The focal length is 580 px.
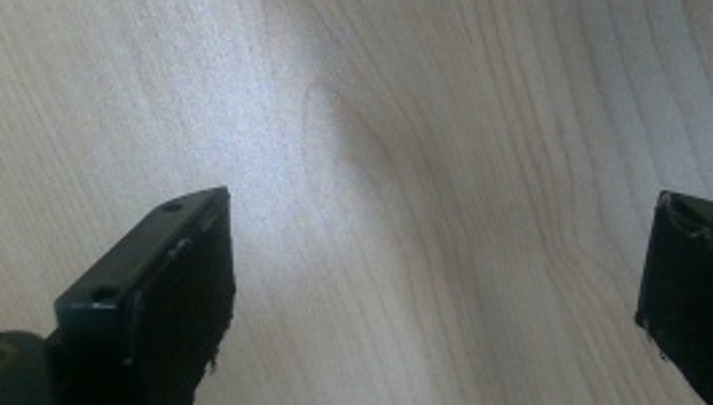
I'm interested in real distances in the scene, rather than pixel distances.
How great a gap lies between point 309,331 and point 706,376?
4.61 inches

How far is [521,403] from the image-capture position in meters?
0.18

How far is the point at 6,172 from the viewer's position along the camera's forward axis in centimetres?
17.6

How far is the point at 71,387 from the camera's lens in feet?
0.22

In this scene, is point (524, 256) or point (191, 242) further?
point (524, 256)

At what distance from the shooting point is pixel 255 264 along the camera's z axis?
0.18m

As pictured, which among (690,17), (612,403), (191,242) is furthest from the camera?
(612,403)

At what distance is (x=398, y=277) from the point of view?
0.568ft

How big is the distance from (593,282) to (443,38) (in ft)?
0.27

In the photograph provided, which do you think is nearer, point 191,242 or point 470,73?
point 191,242

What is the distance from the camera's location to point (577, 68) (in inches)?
6.15

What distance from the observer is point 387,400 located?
0.18 m

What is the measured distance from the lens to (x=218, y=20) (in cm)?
16.2

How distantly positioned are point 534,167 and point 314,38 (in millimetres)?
71

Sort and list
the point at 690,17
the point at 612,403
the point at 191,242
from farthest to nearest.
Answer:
the point at 612,403 → the point at 690,17 → the point at 191,242

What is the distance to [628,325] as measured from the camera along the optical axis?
17.0 centimetres

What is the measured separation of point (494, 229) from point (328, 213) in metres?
0.05

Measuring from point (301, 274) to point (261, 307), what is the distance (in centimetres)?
1.6

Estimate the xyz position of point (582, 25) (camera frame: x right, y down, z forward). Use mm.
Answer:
(61, -48, 154)

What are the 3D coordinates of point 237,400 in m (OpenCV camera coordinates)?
(-0.038, 0.063, 0.186)

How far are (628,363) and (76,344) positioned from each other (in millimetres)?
159

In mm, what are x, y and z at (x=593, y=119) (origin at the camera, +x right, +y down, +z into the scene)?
(66, -23, 159)
